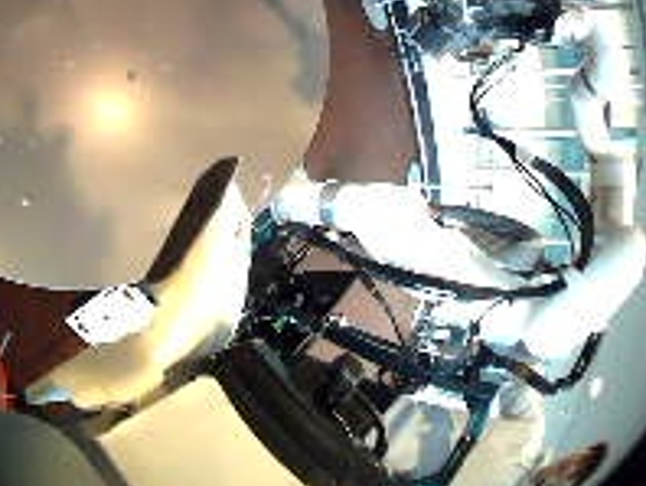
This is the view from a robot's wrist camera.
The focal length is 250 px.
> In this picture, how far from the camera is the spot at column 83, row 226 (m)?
0.228 metres, roughly.
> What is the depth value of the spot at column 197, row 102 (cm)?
29.1 centimetres from the camera.
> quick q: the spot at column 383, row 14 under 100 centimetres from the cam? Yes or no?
no
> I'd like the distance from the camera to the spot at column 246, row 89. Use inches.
Roughly 13.6 inches.
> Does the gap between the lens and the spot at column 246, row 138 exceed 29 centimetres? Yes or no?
yes
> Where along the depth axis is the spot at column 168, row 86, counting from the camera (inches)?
I'd estimate 9.8 inches.
